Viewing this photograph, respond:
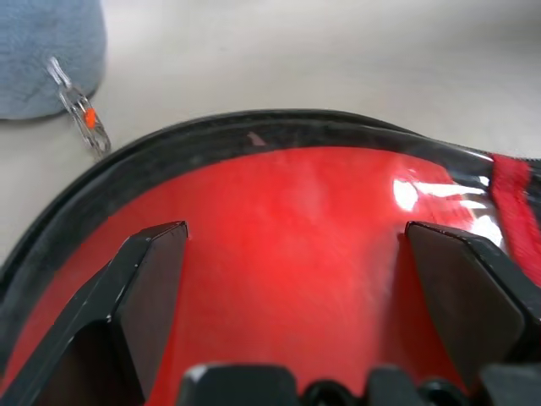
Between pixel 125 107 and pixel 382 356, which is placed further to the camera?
pixel 125 107

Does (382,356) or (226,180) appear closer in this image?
(382,356)

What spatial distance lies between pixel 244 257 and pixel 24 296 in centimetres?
6.3

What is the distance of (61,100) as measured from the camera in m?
0.139

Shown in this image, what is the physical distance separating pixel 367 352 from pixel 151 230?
66 millimetres

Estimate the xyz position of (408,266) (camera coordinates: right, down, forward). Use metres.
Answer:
(0.041, 0.018, 0.099)

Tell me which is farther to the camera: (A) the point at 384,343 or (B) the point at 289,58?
(B) the point at 289,58

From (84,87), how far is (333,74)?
0.113 m

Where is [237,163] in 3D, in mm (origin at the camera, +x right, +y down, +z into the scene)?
(-12, -15, 119)

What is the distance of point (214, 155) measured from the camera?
12.0 cm

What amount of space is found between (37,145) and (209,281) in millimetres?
93

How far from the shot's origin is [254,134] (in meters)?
0.124

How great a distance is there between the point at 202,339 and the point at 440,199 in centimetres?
8.7

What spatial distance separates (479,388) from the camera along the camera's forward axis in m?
0.053

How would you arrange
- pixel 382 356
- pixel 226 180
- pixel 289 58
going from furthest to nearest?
pixel 289 58 → pixel 226 180 → pixel 382 356

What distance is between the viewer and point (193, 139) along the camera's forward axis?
12.1cm

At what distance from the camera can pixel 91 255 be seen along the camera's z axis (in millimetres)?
101

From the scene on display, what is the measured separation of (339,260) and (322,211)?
0.017 metres

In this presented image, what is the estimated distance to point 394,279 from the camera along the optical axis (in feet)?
0.320

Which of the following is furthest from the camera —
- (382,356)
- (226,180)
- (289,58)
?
(289,58)

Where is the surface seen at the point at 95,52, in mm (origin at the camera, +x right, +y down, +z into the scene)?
(-80, -70, 151)

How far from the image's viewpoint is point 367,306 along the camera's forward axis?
0.308 feet

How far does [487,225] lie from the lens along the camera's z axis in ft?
0.343
